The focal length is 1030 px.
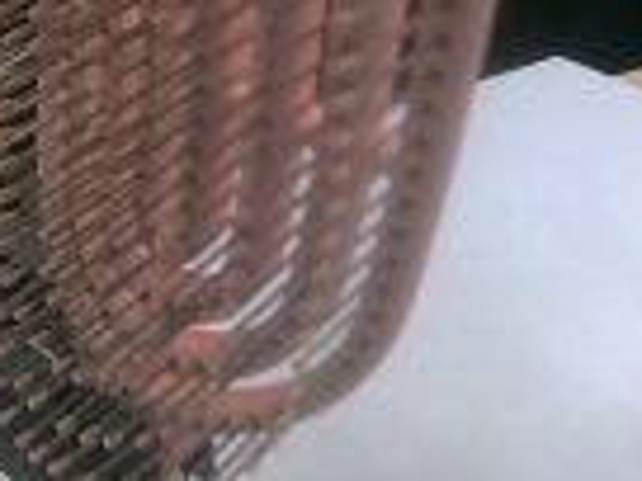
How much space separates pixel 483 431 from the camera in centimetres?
35.6

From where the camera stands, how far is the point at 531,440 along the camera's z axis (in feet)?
1.148

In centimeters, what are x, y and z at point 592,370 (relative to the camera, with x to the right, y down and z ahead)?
(9.7, 4.6, 38.0)

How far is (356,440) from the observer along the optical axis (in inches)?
14.03

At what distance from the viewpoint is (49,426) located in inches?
6.47

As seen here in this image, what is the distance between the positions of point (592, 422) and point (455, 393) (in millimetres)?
47

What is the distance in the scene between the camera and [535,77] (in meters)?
0.619

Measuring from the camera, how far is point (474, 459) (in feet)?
1.130

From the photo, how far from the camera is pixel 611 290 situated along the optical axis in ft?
1.385

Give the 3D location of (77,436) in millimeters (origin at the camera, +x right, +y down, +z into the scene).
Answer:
(-39, 31, 162)

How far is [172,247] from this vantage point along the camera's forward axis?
130mm

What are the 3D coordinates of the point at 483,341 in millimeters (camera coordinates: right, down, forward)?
(62, 38, 400)

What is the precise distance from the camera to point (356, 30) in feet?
0.356
